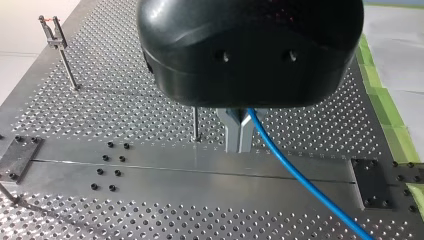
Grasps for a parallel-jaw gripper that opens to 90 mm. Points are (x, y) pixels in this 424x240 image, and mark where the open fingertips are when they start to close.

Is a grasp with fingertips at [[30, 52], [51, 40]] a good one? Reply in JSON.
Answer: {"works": false, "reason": "misses"}

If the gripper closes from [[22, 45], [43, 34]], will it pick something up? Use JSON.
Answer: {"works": false, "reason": "finger_hits_object"}

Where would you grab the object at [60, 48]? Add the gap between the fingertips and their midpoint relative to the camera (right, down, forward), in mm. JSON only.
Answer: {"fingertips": [[42, 36], [62, 26]], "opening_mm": 45, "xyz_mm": [-306, -181, 578]}

